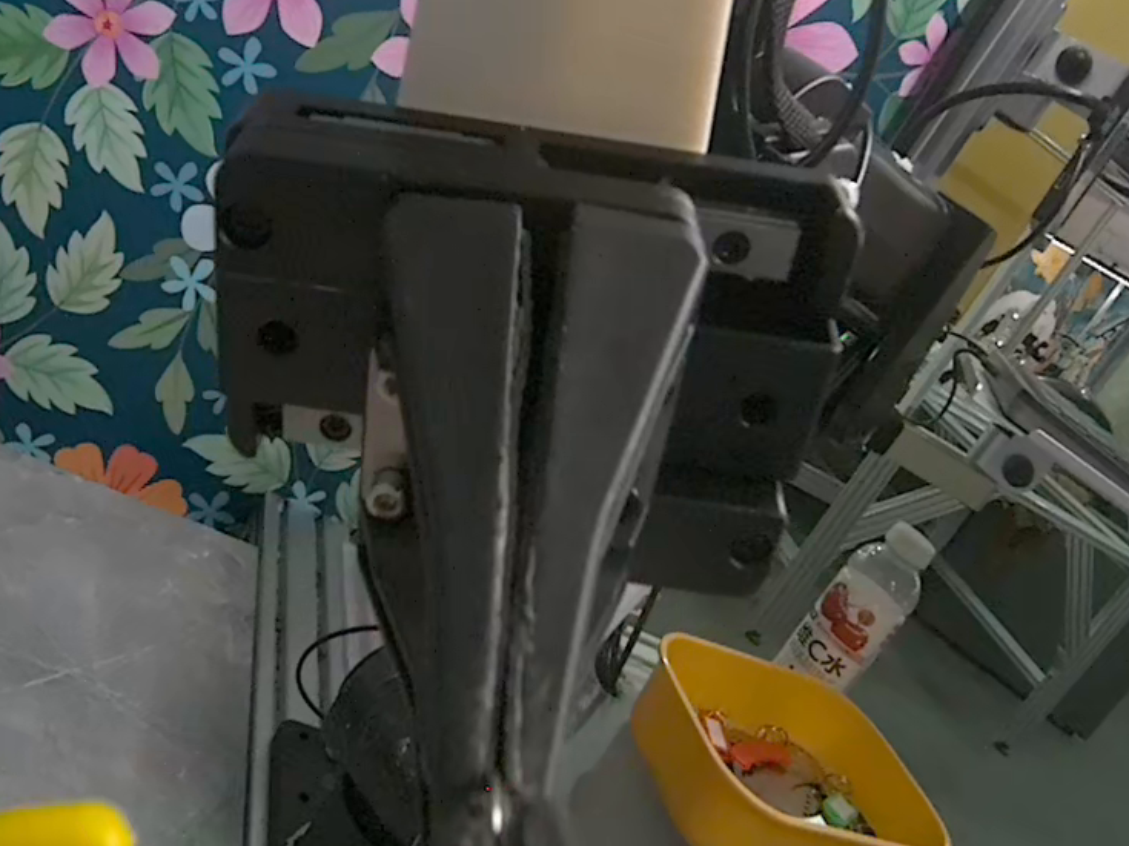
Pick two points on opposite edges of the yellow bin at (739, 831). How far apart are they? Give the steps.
Real size ≈ 26.2 cm
Opposite edges: (631, 726), (947, 836)
Size in the image = √((947 − 631)² + (836 − 726)²) = 335 px
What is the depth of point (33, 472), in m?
0.650
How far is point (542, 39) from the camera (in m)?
0.155
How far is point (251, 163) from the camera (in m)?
0.150
